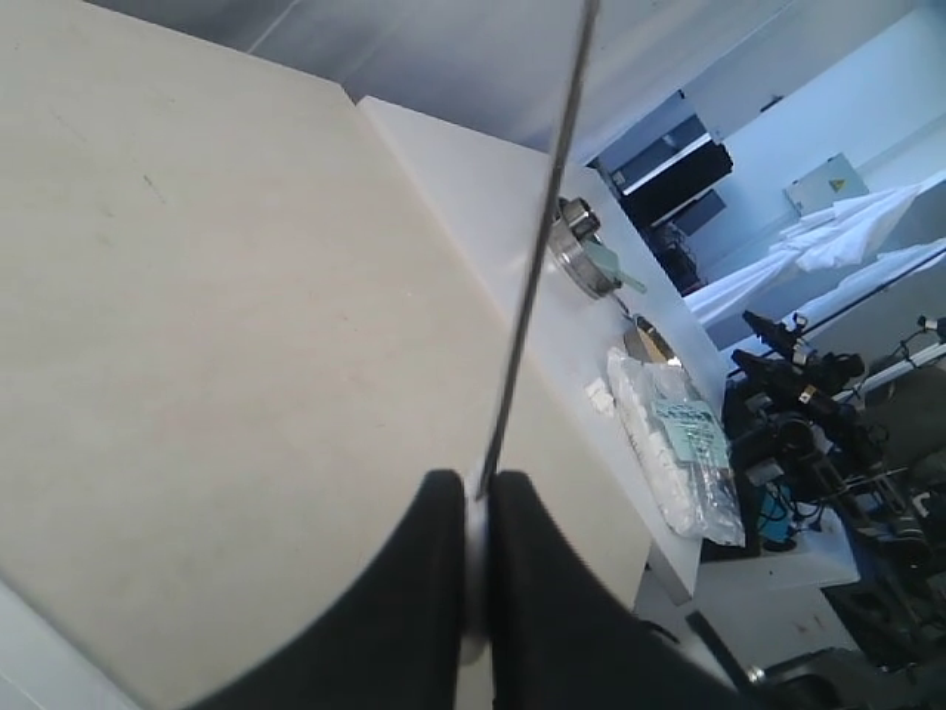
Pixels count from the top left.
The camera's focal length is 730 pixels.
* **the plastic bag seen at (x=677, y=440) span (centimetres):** 27
